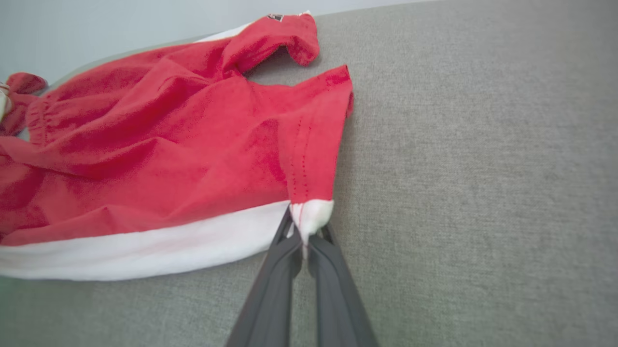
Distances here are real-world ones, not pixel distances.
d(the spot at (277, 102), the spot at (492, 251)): 15 centimeters
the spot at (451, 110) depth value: 15 centimeters
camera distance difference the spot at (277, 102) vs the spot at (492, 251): 7 centimeters
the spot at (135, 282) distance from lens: 13 centimeters
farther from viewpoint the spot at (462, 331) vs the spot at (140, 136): the spot at (140, 136)
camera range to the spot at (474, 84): 16 centimeters
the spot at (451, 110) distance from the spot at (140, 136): 22 centimeters
